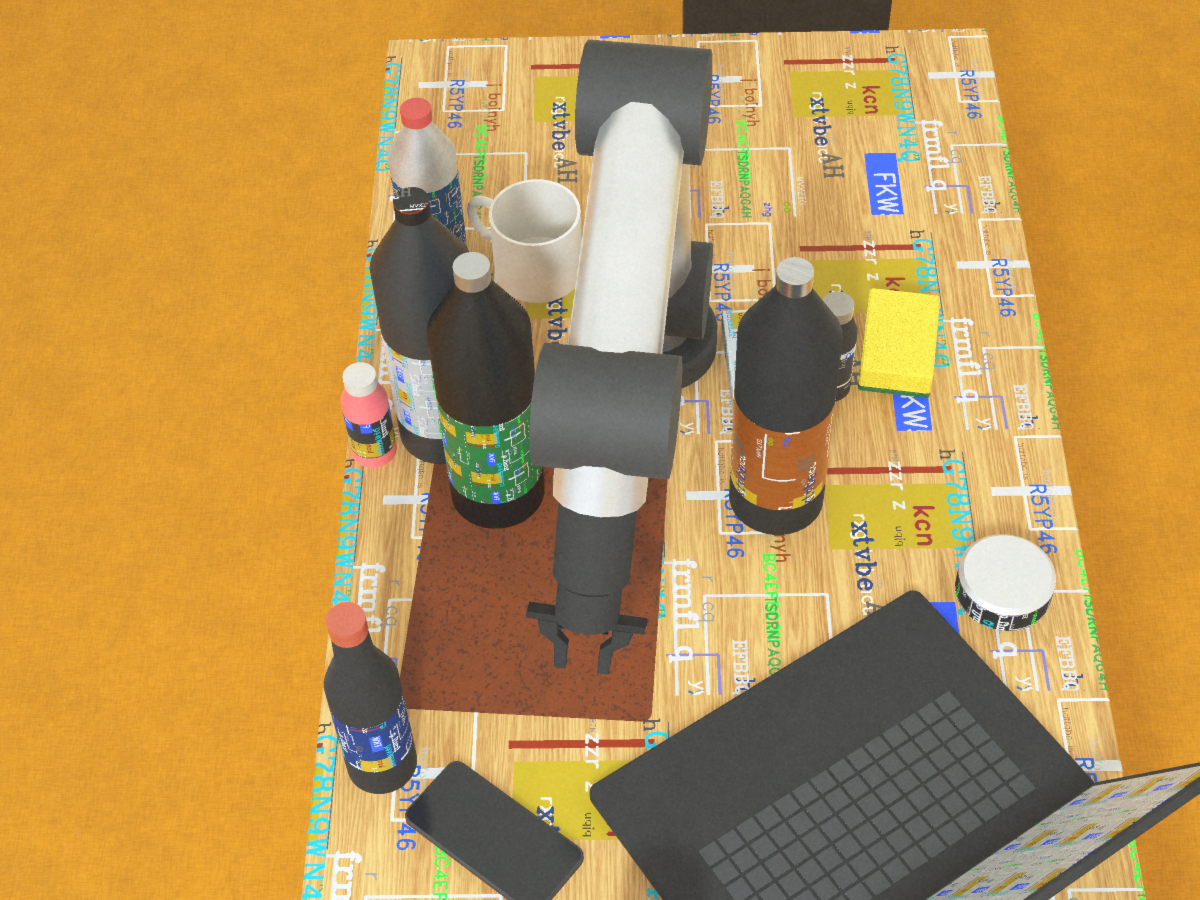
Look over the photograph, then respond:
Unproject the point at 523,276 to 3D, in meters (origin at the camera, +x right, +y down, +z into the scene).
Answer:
(-0.076, -0.173, 1.877)

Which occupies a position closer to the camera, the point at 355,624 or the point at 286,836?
the point at 355,624

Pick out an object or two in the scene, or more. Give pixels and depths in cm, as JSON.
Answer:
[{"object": "bottle", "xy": [784, 404], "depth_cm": 157.4}]

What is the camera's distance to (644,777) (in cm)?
157.2

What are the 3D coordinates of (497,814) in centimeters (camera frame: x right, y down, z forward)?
(-8.5, 30.2, 155.9)

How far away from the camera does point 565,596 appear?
4.720 ft

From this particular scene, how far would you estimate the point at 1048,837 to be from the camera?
1.452 meters

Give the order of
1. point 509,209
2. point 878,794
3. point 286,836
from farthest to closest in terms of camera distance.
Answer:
point 286,836, point 509,209, point 878,794

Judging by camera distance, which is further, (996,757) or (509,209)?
(509,209)

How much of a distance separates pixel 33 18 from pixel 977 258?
76.33 inches

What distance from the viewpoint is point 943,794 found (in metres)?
1.555

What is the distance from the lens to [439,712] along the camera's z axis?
1.627m

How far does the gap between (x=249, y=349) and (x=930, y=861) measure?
1.535 meters

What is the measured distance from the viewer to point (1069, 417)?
103.94 inches

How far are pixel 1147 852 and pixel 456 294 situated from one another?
1.213m

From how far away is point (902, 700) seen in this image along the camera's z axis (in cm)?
160.9

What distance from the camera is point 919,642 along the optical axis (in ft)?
5.391

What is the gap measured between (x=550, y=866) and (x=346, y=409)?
1.527 feet
